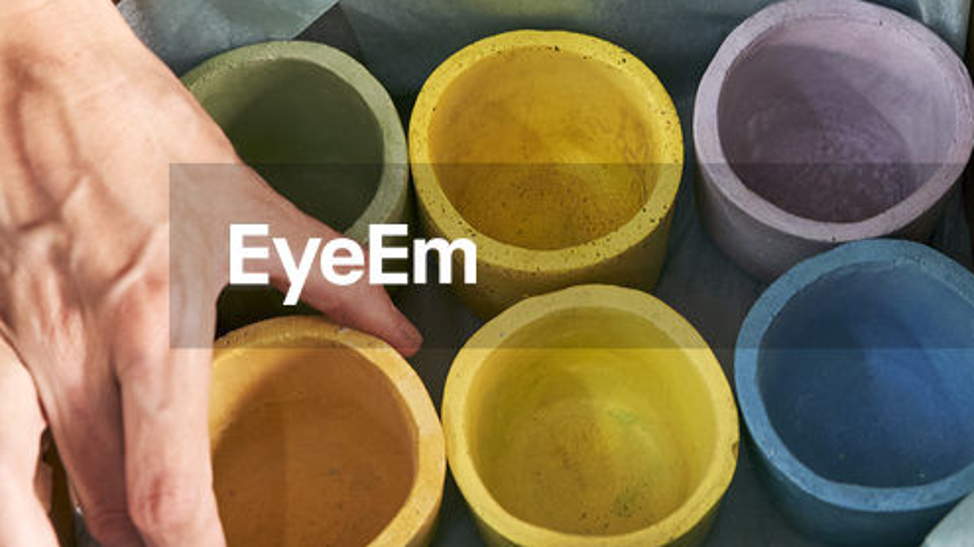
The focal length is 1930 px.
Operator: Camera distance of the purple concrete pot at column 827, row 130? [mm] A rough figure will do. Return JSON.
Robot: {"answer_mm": 589}
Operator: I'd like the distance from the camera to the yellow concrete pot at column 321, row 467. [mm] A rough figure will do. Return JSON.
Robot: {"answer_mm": 540}
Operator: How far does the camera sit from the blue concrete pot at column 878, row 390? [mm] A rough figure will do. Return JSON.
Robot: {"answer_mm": 554}
